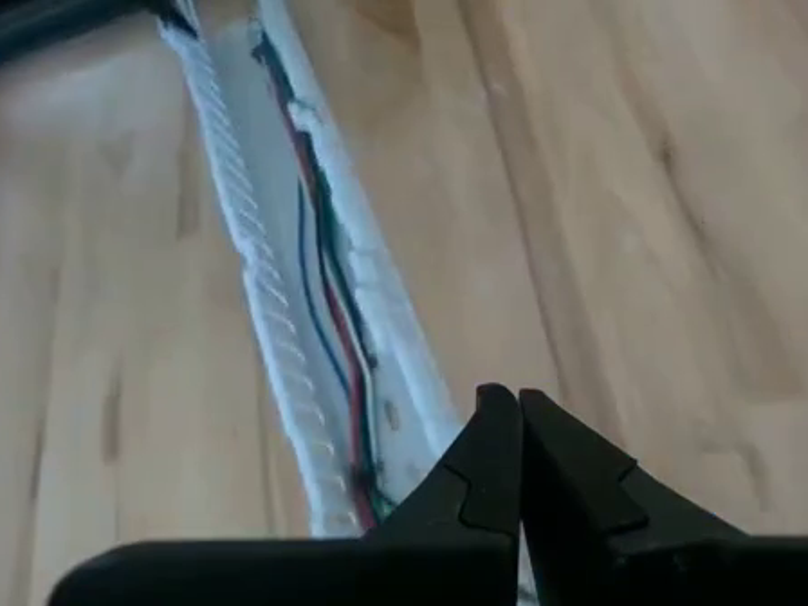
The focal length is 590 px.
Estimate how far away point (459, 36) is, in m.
0.30
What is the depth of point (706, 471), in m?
0.20
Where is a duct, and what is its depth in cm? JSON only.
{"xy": [264, 336], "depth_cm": 27.0}
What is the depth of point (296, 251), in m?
0.28
